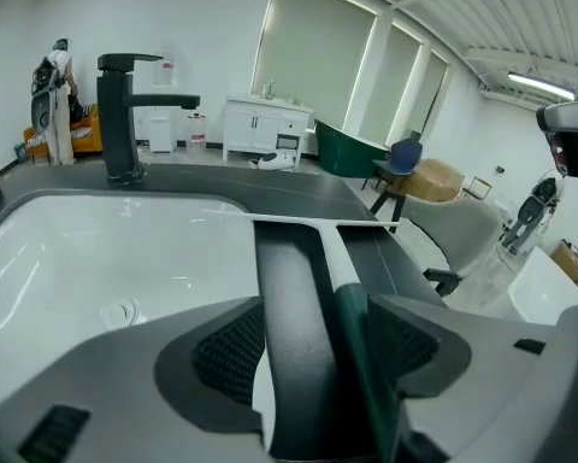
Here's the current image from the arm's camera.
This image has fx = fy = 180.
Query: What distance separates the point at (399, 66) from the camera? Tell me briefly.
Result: It's 1.97 m away.
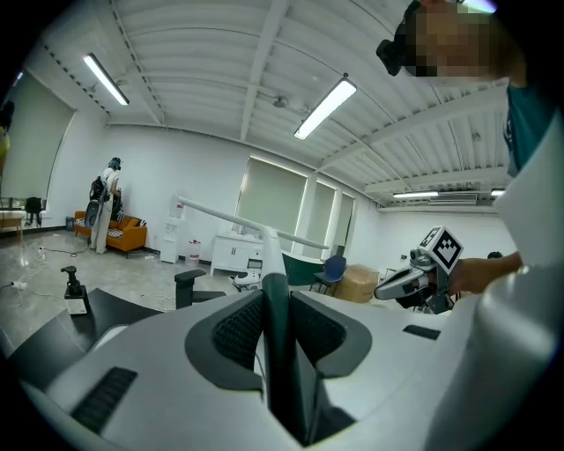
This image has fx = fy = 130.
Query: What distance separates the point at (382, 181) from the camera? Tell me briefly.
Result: It's 3.11 m away.
